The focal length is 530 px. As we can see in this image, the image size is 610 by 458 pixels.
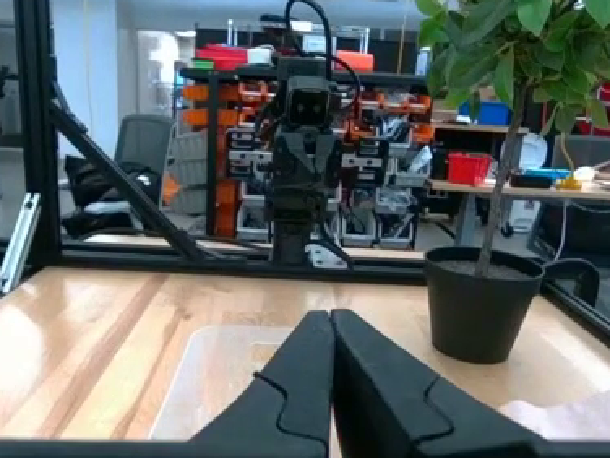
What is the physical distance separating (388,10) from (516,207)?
84.06 inches

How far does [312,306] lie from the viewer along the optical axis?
66.2 centimetres

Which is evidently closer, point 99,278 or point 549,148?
point 99,278

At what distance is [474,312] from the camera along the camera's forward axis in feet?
1.711

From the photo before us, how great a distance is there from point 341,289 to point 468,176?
1.840 metres

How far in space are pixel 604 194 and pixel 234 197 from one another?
168.6 cm

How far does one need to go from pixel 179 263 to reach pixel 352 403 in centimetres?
69.8

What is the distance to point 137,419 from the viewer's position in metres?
0.407

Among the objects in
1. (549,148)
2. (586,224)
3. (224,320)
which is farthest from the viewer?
(549,148)

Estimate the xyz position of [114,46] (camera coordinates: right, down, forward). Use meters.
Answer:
(-1.761, -1.680, 4.752)

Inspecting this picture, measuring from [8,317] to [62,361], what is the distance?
13.6cm

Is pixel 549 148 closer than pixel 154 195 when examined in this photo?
No

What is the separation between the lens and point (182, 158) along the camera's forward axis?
2.712m

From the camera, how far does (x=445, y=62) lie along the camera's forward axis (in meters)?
0.481

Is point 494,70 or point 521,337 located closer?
point 494,70

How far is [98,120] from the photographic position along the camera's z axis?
15.764ft

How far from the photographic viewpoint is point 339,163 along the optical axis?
1.933 feet

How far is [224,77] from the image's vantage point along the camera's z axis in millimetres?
2505

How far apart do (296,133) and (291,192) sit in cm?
17.3

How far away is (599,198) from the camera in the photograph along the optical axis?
2.316 meters

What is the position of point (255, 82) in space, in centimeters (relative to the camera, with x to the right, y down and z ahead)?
(-22.8, -66.2, 236.9)

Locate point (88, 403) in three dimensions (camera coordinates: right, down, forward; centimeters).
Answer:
(-18.1, 14.6, 42.4)

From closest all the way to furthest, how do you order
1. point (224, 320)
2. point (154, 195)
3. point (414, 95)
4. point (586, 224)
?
point (224, 320), point (154, 195), point (414, 95), point (586, 224)
